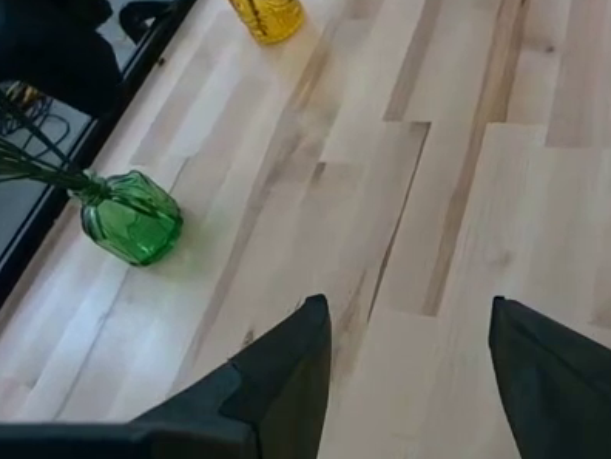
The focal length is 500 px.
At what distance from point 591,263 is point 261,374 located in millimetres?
271

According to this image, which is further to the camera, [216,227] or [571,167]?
[216,227]

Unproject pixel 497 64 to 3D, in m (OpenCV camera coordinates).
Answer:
(0.153, -0.132, 0.383)

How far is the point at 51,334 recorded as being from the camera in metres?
0.451

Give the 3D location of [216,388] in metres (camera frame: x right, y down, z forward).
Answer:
(-0.011, 0.021, 0.067)

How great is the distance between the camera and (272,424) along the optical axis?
0.063 m

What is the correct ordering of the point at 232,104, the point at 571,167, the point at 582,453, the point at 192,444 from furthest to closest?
the point at 232,104 → the point at 571,167 → the point at 582,453 → the point at 192,444

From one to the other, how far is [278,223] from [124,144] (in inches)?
9.39

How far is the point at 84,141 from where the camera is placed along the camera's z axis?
55.7cm

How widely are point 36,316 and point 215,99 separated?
10.20 inches

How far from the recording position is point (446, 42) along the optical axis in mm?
420

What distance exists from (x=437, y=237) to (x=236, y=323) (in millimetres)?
157

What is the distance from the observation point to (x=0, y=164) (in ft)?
1.090

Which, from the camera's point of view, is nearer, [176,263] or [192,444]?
[192,444]

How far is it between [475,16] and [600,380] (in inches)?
16.78

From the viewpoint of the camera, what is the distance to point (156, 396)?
37.0 centimetres

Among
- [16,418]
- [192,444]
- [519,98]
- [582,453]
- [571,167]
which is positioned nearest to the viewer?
[192,444]

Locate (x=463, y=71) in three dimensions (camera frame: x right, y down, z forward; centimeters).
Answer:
(12.9, -12.8, 39.4)

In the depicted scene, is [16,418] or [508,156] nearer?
[508,156]

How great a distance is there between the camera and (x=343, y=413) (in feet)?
0.991

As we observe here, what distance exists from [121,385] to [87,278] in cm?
12.0

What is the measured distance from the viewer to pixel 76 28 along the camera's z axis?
0.254m

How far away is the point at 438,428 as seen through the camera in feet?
0.893
